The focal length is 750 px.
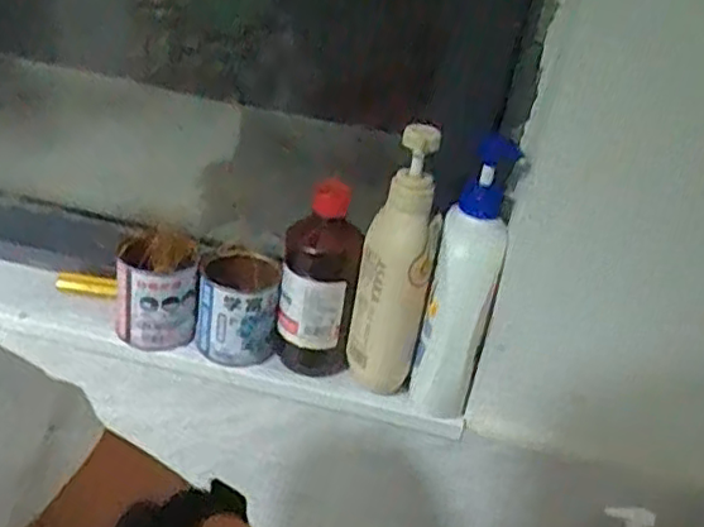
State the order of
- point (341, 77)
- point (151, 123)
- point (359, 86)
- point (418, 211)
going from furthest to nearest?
point (151, 123) → point (341, 77) → point (359, 86) → point (418, 211)

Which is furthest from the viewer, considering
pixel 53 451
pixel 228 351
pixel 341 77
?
pixel 341 77

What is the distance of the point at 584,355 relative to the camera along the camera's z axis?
0.636 m

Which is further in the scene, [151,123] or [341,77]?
[151,123]

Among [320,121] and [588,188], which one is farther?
[320,121]

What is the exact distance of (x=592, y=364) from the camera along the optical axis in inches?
25.07

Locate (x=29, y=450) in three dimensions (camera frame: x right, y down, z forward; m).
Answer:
(-0.144, 0.084, 0.336)

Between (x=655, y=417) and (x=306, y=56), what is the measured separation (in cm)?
71.7

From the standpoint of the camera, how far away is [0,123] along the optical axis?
153.4 cm

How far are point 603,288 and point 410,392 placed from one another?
0.194 m

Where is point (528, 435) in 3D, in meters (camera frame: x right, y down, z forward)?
(0.155, 0.151, 0.661)

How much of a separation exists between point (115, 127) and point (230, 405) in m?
0.903

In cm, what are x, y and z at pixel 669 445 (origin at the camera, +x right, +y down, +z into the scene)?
(27.3, 15.7, 64.8)

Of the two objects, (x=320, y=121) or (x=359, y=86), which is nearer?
(x=359, y=86)

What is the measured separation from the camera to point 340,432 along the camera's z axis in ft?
2.280

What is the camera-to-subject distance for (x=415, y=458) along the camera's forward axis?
2.253 ft

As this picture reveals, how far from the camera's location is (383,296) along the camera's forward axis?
2.078ft

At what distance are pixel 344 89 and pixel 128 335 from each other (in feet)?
1.496

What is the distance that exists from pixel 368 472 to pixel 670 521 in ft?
0.870

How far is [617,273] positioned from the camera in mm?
590

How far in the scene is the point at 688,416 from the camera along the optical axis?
649 millimetres

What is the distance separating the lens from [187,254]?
698 millimetres

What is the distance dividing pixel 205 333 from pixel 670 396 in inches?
16.14
